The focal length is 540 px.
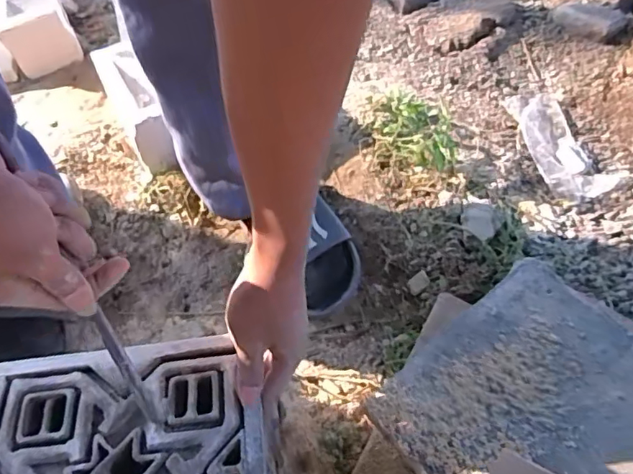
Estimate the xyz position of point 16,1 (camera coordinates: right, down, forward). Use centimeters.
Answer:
(-50.8, -39.9, 92.5)

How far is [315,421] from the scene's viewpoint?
1.786 feet

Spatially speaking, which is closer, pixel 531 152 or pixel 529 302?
pixel 529 302

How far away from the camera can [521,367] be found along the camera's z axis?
0.504 meters

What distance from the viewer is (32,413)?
0.433 metres

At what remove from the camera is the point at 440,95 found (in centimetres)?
84.8

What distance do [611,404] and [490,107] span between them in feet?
1.640

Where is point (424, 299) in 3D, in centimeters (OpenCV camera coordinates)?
(12.8, 7.5, 63.9)

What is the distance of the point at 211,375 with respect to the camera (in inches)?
17.71

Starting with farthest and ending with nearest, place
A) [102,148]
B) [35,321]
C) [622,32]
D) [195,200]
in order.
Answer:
[622,32] → [102,148] → [195,200] → [35,321]

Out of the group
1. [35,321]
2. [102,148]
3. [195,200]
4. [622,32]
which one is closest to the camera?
[35,321]

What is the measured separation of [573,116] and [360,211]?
15.42 inches

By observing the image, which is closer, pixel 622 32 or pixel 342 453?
pixel 342 453

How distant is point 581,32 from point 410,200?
458mm

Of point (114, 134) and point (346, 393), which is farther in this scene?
point (114, 134)

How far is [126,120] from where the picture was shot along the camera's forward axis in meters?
0.812

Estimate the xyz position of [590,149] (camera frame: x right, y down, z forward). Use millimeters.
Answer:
(404, -129, 800)

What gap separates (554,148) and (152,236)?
576mm

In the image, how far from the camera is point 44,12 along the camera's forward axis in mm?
918

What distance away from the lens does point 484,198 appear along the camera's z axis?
2.282 ft

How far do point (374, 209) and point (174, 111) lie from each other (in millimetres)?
294

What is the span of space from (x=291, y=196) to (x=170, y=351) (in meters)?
0.204

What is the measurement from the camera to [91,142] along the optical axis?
2.658ft
